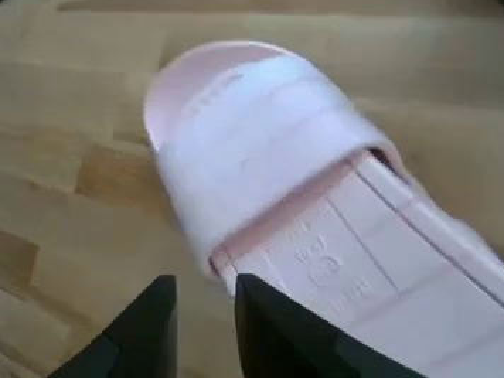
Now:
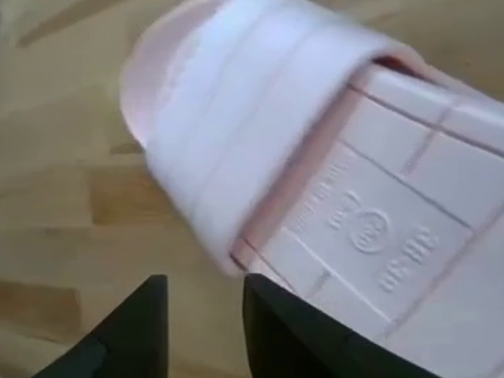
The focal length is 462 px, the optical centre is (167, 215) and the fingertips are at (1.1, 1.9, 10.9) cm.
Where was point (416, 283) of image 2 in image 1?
[347, 317]
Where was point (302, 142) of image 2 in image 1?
[297, 189]
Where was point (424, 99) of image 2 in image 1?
[394, 188]
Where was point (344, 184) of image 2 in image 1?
[318, 230]
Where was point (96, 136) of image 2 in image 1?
[106, 118]
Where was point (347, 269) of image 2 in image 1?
[298, 293]
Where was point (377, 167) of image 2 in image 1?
[346, 226]
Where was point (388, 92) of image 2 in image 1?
[371, 174]
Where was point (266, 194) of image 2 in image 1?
[257, 219]
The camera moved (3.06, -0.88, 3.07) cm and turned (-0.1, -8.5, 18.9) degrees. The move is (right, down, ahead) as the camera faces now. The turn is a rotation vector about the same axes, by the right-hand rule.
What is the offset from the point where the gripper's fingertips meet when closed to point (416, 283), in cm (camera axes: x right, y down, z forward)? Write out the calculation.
Match in image 1: (347, 317)
Lens distortion: small
Corrected for the turn = (347, 317) rotated by (0.1, 8.5, -18.9) degrees = (456, 244)
Disparity in x = 456 - 416 = 40 px
Pixels from centre = 456 - 167 = 289 px
Depth = (focal length · move right - pixels from centre · move ahead) / disparity = (462 · 3.06 - 289 · 3.07) / 40 = (1413.72 - 887.23) / 40 = 526.49 / 40 = 13.2 cm
Right of the camera = (x - centre x) · depth / focal length = (416 - 167) · 13.2 / 462 = 7.1 cm
Down from the camera = (y - centre y) · depth / focal length = (283 - 215) · 13.2 / 462 = 1.9 cm
From the fingertips = (right, down, depth) - fingertips = (7.1, 1.9, 13.2) - (1.1, 1.9, 10.9) = (6.0, 0.0, 2.3) cm
Between the fingers? no
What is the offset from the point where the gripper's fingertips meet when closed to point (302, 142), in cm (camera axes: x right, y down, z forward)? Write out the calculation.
Match in image 1: (297, 189)
Lens distortion: small
Corrected for the turn = (297, 189) rotated by (0.1, 8.5, -18.9) degrees = (357, 132)
Disparity in x = 357 - 302 = 55 px
Pixels from centre = 357 - 167 = 190 px
Depth = (focal length · move right - pixels from centre · move ahead) / disparity = (462 · 3.06 - 190 · 3.07) / 55 = (1413.72 - 583.3) / 55 = 830.42 / 55 = 15.1 cm
Right of the camera = (x - centre x) · depth / focal length = (302 - 167) · 15.1 / 462 = 4.4 cm
Down from the camera = (y - centre y) · depth / focal length = (142 - 215) · 15.1 / 462 = -2.4 cm
From the fingertips = (right, down, depth) - fingertips = (4.4, -2.4, 15.1) - (1.1, 1.9, 10.9) = (3.3, -4.3, 4.2) cm
Between the fingers? no
